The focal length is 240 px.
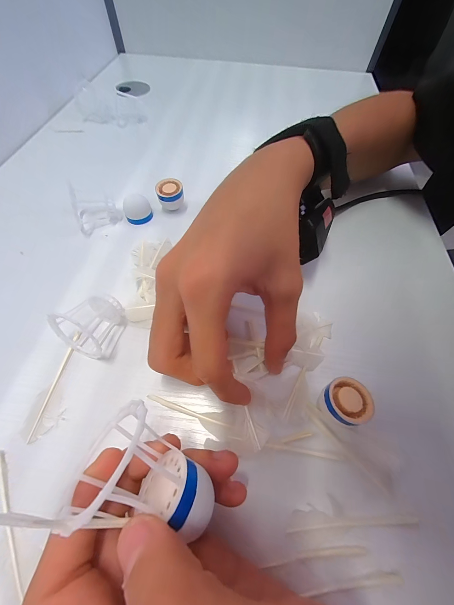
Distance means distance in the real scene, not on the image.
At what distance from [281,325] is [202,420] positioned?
7.7 centimetres

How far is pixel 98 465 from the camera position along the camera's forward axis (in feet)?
0.313

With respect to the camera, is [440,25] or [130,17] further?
[440,25]

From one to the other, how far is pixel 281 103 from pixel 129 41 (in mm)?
394

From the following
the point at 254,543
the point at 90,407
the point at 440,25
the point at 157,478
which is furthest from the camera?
the point at 440,25

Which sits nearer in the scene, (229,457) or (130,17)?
(229,457)

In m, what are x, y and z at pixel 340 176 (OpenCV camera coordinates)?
(0.079, -0.087, 0.165)

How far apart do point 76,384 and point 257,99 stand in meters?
0.700

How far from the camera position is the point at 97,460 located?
9.6cm

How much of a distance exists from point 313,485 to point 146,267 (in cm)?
19.1

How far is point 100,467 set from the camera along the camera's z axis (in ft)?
0.312

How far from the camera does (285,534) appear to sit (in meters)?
0.125

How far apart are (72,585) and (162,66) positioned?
2.408ft

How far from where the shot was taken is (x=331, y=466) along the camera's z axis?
14.0cm

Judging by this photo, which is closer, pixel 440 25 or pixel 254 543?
pixel 254 543

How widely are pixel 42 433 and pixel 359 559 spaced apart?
18.9 centimetres

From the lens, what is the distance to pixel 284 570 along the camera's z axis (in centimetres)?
11.9

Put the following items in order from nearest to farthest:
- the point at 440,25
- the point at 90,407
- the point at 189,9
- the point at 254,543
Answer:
the point at 254,543 → the point at 90,407 → the point at 189,9 → the point at 440,25

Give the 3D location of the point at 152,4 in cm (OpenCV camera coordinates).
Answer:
(-15.1, -60.7, 48.6)

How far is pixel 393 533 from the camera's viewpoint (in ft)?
0.415

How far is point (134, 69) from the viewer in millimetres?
511

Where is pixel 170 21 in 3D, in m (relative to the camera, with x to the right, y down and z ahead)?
(-0.125, -0.619, 0.525)

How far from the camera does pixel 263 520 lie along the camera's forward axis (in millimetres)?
128
